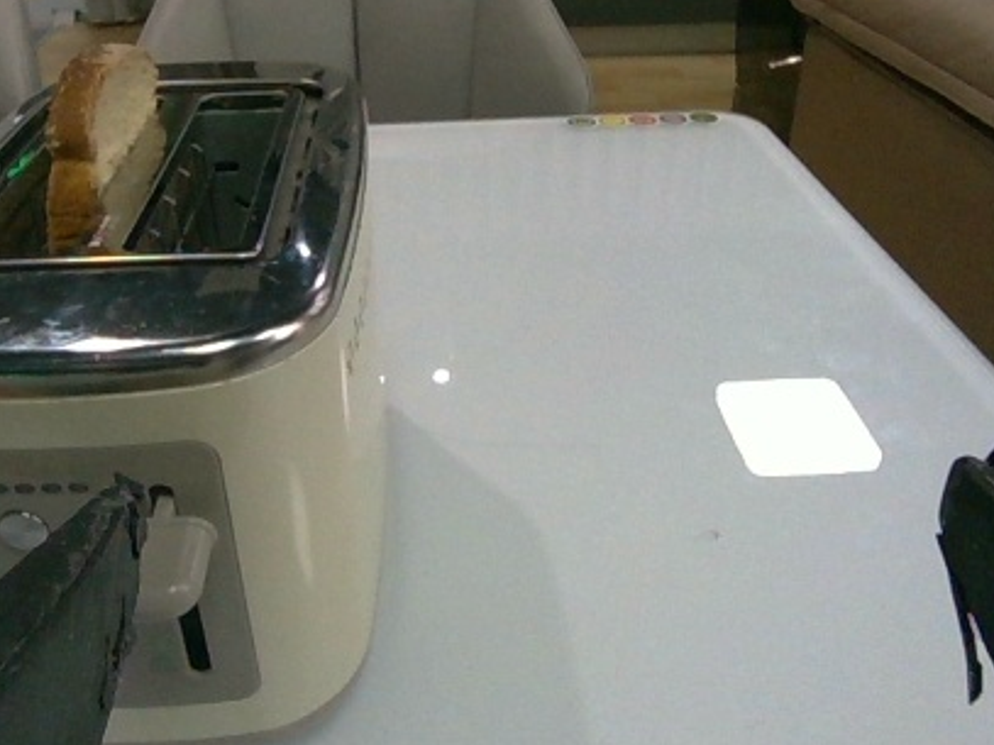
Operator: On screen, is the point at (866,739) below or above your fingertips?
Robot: below
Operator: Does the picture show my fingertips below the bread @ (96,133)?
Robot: yes
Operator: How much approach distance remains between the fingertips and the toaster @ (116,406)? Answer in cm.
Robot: 13 centimeters
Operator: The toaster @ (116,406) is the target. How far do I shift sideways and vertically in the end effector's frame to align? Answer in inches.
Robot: 3 inches to the left / 3 inches down
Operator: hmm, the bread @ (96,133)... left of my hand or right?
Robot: left
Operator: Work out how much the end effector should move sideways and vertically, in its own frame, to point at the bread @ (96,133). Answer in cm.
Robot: 12 centimeters to the left / 5 centimeters down
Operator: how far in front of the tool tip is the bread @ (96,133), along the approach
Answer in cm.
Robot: 23 centimeters
